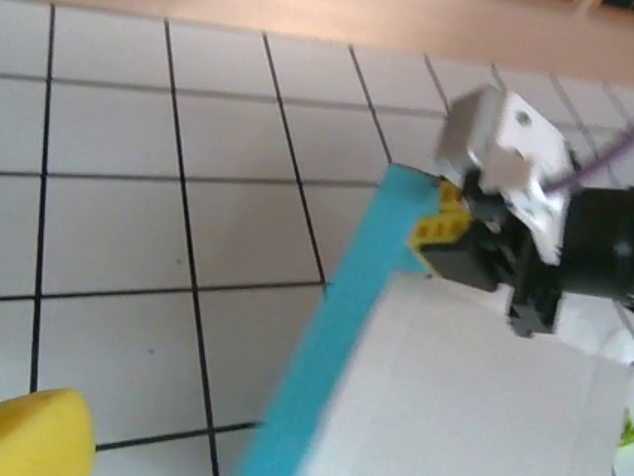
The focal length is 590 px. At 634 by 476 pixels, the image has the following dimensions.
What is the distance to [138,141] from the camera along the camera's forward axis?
1.612 ft

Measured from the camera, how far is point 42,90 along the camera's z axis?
19.24 inches

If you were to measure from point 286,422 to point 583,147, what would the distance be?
57.9 centimetres

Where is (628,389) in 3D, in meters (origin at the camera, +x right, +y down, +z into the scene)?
(0.213, 0.104, 0.393)

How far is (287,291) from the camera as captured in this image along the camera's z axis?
45.7 centimetres

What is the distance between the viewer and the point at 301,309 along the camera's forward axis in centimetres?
45.2

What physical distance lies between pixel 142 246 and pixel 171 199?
0.157 feet

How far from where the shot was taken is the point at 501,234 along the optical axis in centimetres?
29.2

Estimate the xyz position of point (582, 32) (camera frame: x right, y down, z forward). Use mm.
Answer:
(336, -260, 708)

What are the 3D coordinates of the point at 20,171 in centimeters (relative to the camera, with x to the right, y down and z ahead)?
(-21.5, -4.9, 44.4)

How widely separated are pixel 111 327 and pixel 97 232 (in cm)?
7.4

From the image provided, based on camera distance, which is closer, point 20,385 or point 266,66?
point 20,385

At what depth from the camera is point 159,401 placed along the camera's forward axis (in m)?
0.384

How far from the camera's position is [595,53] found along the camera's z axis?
0.746 meters

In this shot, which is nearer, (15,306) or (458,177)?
(458,177)

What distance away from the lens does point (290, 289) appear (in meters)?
0.458

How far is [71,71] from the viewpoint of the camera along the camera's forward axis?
510 millimetres

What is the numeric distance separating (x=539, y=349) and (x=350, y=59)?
1.251ft

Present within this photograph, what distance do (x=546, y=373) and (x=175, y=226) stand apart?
0.288 metres

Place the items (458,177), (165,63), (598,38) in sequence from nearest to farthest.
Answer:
(458,177) < (165,63) < (598,38)

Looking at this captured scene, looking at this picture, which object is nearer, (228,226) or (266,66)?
(228,226)

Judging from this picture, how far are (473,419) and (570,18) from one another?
53.3cm

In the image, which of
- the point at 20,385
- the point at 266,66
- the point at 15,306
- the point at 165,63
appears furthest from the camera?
the point at 266,66
